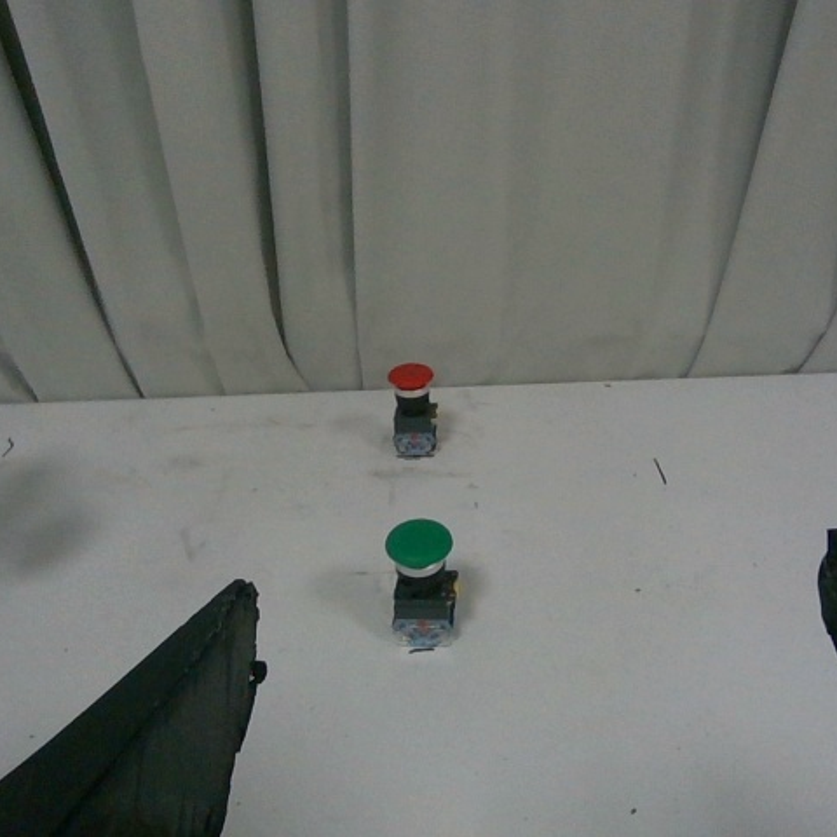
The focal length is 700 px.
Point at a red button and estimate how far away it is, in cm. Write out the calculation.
Position in the image: (412, 375)
Opposite edges: (387, 376), (433, 376)
Size in pixels = 433 - 387 = 46 px
Actual size ~ 3.8 cm
Distance = focal length * actual size / size in pixels = 700 * 3.8 / 46 = 57.8 cm
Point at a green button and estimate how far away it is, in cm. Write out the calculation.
Position in the image: (419, 541)
Opposite edges: (390, 554), (446, 532)
Size in pixels = sqrt((446 - 390)**2 + (554 - 532)**2) = 60 px
Actual size ~ 3.6 cm
Distance = focal length * actual size / size in pixels = 700 * 3.6 / 60 = 42.0 cm
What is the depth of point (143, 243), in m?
0.609
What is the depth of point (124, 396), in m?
0.716
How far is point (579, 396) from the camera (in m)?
0.694
